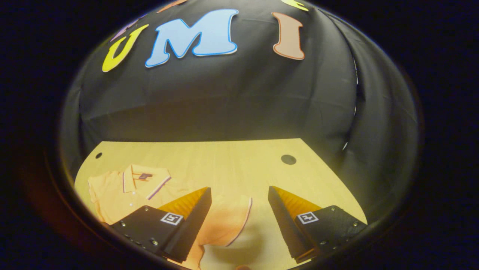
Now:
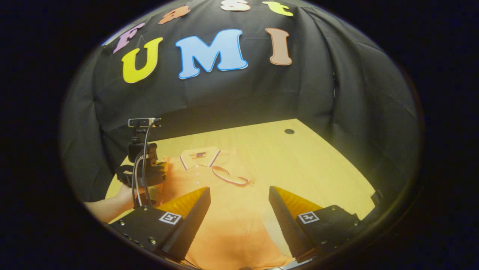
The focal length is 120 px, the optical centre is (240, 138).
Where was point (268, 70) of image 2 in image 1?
[269, 61]
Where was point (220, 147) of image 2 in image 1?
[172, 172]
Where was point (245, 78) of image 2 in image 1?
[231, 69]
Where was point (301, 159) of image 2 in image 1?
hidden
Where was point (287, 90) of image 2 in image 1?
[293, 95]
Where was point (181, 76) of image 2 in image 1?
[147, 64]
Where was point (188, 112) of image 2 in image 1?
[148, 112]
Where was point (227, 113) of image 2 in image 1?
[197, 119]
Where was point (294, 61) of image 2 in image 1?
[307, 57]
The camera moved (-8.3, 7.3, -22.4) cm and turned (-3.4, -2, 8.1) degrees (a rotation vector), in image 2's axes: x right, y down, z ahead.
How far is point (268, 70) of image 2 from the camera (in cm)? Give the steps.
Match in image 1: (269, 61)
Lens distortion: too large to triangulate
Estimated depth ≈ 52.8 cm
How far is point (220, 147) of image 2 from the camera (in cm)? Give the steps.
Match in image 1: (172, 172)
Lens distortion: too large to triangulate
Estimated depth ≈ 53.1 cm
